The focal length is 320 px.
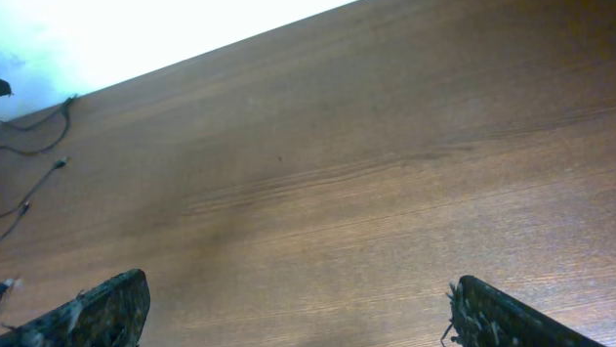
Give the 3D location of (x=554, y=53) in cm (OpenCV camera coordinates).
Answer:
(38.8, -18.9, 49.8)

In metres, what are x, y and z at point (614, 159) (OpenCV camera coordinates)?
(0.388, -0.017, 0.404)

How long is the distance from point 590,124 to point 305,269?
0.44 m

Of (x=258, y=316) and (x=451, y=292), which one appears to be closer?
(x=451, y=292)

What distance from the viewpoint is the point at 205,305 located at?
17.82 inches

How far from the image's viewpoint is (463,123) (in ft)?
1.58

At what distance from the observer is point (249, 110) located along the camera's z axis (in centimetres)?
61.1

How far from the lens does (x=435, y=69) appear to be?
0.54 m

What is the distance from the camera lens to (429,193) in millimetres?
445

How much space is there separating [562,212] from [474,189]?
3.93 inches

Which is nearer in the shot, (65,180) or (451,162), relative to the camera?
(451,162)

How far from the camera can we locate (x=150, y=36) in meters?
0.69

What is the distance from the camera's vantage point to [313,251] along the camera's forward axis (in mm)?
449

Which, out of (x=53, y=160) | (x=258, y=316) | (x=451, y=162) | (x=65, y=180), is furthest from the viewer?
(x=53, y=160)

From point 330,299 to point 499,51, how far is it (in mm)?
480

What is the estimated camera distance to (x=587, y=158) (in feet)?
1.35

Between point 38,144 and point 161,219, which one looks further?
point 38,144

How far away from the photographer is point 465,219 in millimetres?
416

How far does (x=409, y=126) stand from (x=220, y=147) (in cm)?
33.5

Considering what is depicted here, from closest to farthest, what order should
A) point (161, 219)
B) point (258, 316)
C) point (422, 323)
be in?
point (422, 323)
point (258, 316)
point (161, 219)

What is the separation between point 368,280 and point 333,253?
0.06 metres

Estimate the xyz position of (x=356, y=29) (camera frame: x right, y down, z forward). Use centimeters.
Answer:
(9.9, -29.1, 64.1)

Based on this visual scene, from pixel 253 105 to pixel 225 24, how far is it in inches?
8.73
